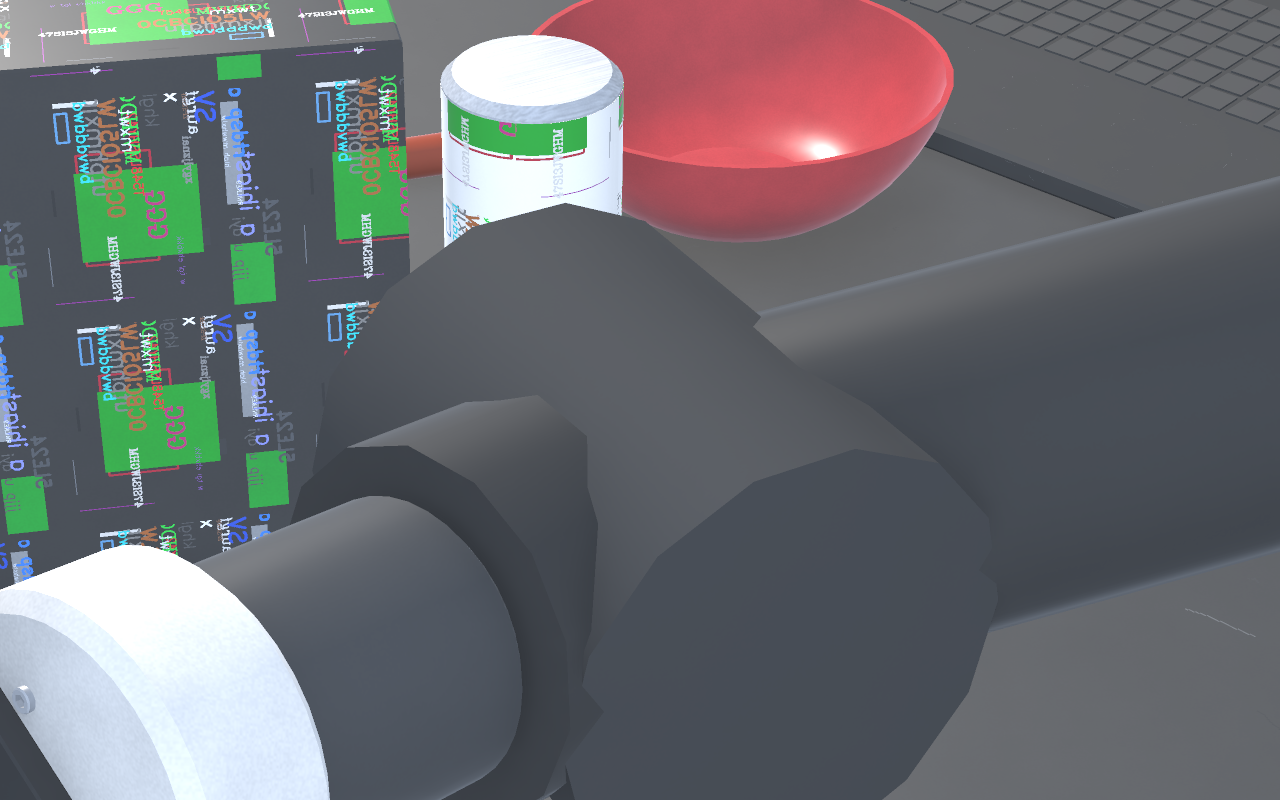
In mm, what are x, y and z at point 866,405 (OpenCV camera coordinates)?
(47, 1, 565)

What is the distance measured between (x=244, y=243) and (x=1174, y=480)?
353 millimetres

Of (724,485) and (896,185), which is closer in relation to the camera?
(724,485)

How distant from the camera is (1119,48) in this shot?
4.134 ft

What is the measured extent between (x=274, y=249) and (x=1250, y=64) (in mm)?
579

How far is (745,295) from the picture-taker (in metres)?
1.092

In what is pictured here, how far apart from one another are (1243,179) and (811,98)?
0.619 ft

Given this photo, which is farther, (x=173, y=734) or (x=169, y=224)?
(x=169, y=224)

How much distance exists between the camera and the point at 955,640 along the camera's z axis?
57.9 centimetres

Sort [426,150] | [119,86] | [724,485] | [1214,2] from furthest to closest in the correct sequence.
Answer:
[1214,2] → [426,150] → [119,86] → [724,485]

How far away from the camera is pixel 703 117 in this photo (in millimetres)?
1200

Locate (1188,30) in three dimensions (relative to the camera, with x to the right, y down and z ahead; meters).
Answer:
(0.256, -0.173, 1.278)

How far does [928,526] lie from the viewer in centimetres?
55.7

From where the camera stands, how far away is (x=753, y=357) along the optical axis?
1.848 ft

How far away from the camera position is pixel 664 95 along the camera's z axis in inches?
47.19

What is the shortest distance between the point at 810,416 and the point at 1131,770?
1.147 ft

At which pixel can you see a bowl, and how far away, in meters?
[762, 108], 1.201 meters

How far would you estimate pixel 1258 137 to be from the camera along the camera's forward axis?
118.9 cm
